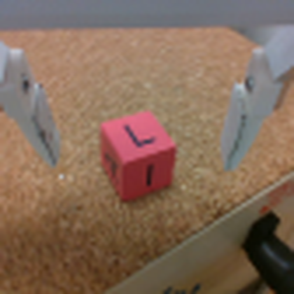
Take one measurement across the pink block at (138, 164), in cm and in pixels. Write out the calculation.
Physical size ≈ 4.8 cm
Edges: (138, 113), (138, 194)
Size in pixels = 194 - 113 = 81 px
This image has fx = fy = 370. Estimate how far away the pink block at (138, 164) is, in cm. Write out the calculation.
Distance = focal length * physical size / size in pixels = 370 * 4.8 / 81 = 21.9 cm
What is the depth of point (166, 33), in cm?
36.6
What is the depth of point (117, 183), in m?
0.218
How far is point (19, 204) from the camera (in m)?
0.217
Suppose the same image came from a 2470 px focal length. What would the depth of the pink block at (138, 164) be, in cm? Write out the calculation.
Distance = focal length * physical size / size in pixels = 2470 * 4.8 / 81 = 146.4 cm
